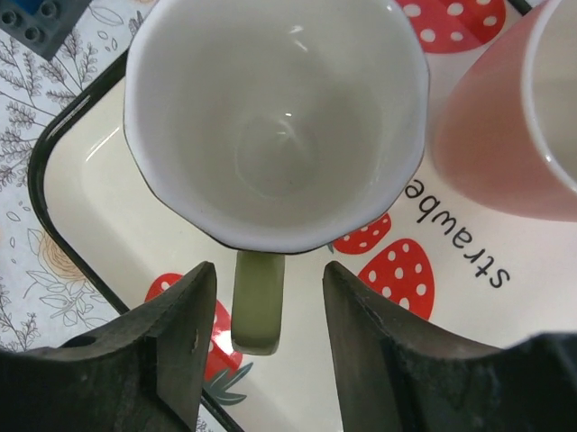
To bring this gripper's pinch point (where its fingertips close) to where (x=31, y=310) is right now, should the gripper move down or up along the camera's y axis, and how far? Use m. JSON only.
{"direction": "down", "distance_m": 0.035}

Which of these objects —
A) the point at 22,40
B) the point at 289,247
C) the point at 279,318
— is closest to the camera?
the point at 289,247

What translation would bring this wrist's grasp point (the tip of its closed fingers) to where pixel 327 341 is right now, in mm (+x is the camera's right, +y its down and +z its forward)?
(29, 50, 69)

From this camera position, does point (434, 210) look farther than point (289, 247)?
Yes

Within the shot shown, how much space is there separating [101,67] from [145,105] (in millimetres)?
146

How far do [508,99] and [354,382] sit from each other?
0.093 metres

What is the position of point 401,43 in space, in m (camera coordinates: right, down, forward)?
(0.030, -0.046, 0.105)

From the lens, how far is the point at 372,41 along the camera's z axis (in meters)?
0.110

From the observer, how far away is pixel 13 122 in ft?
0.721

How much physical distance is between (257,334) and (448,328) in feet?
0.469

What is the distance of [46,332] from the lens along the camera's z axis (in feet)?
0.719

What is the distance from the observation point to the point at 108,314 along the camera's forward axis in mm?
220

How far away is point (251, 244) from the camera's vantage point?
0.331ft

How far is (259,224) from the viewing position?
0.107 metres

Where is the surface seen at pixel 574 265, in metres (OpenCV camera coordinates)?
(0.157, 0.028, 0.219)

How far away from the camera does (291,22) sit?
0.375ft

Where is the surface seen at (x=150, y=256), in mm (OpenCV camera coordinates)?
(-79, 23, 217)

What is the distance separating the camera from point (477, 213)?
21.9 cm

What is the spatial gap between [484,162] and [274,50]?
0.290 feet

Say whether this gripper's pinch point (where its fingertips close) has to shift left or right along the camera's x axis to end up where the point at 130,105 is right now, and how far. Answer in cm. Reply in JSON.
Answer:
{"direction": "left", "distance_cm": 3.5}

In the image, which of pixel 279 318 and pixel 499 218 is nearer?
pixel 279 318

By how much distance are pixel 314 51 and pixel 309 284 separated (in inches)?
5.22

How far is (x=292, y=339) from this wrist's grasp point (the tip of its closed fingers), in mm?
85

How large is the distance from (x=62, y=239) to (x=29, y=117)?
7.8 centimetres

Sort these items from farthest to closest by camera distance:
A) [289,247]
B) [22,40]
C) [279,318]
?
[22,40], [279,318], [289,247]

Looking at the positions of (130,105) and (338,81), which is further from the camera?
(338,81)

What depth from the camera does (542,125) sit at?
210 mm
